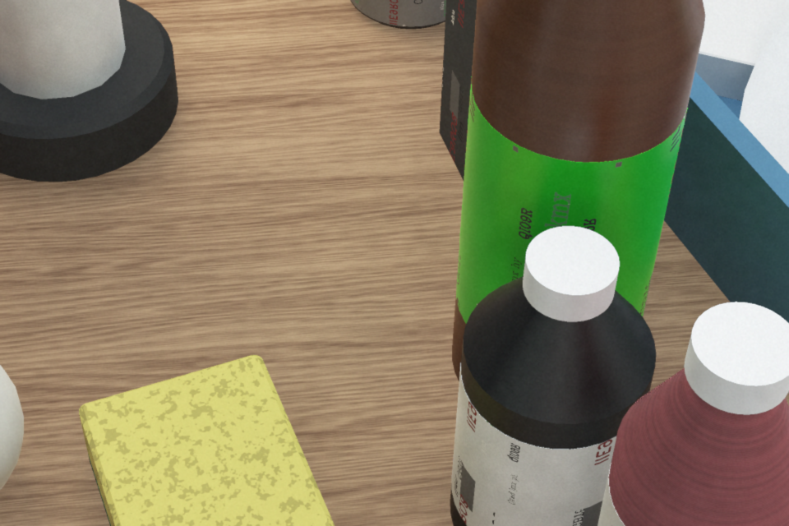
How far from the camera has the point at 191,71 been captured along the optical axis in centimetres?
77.0

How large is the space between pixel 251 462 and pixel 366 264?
0.142 metres

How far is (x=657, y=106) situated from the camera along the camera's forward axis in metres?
0.503

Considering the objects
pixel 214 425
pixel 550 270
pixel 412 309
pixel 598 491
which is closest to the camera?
pixel 550 270

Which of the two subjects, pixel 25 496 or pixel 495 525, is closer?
pixel 495 525

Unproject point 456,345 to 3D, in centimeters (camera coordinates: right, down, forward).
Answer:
(2.5, 3.4, 63.0)

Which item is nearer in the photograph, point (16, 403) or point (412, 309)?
point (16, 403)

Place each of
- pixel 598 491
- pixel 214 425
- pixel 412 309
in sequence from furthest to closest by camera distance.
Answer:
pixel 412 309
pixel 214 425
pixel 598 491

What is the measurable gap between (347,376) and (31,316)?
0.457ft

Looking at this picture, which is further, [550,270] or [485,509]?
[485,509]

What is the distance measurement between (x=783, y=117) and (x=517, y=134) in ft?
0.836

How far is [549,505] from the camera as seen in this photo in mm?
538

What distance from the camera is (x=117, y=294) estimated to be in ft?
2.194

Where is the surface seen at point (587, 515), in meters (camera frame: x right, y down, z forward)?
(0.069, 0.090, 0.547)

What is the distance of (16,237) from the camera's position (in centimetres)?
69.1

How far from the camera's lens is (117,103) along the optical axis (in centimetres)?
70.0

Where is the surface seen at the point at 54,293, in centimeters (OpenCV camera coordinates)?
(-14.8, 1.3, 66.8)

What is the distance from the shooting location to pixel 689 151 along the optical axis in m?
0.665

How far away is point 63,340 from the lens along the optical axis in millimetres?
651

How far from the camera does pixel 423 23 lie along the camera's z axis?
78.8cm

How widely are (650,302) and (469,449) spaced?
0.161 metres

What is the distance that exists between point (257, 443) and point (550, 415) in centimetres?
12.6

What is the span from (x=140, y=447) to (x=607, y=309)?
0.614ft
